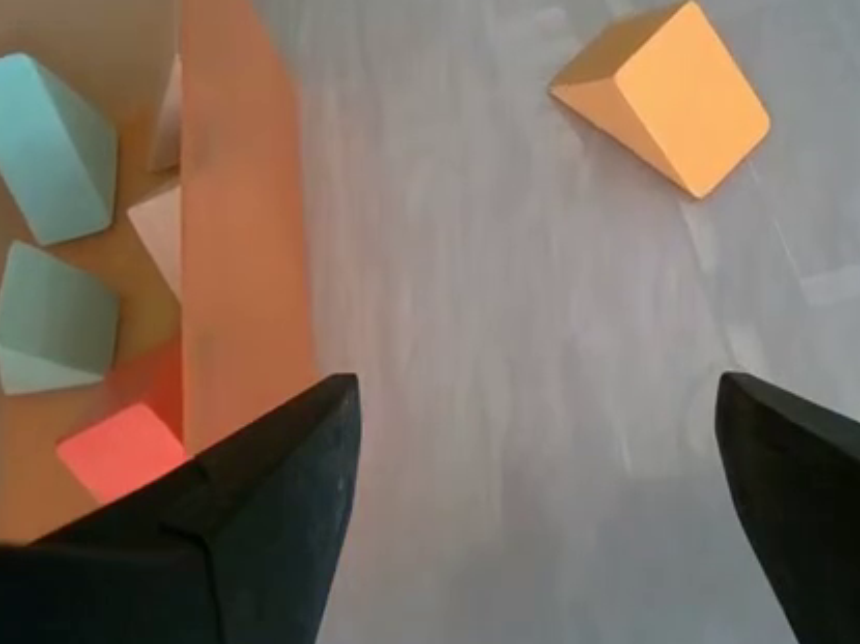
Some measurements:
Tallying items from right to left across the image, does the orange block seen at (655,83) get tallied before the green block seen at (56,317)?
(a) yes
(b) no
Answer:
a
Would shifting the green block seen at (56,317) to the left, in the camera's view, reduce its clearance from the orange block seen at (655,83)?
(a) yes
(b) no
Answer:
b
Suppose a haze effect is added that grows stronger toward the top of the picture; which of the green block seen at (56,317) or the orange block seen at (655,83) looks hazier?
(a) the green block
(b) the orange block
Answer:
b
